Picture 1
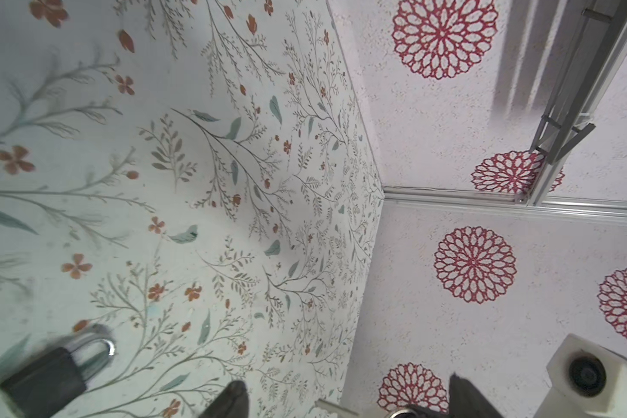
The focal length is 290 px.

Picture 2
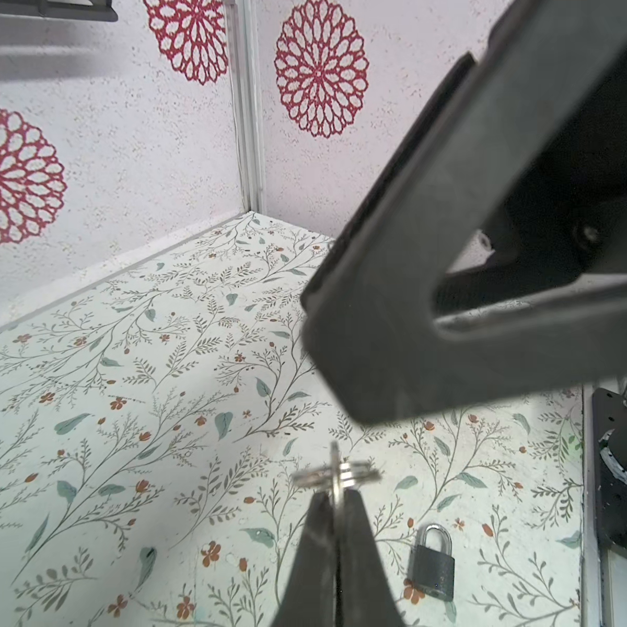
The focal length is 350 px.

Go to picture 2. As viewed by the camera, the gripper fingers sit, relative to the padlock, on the left.
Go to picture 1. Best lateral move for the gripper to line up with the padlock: left.
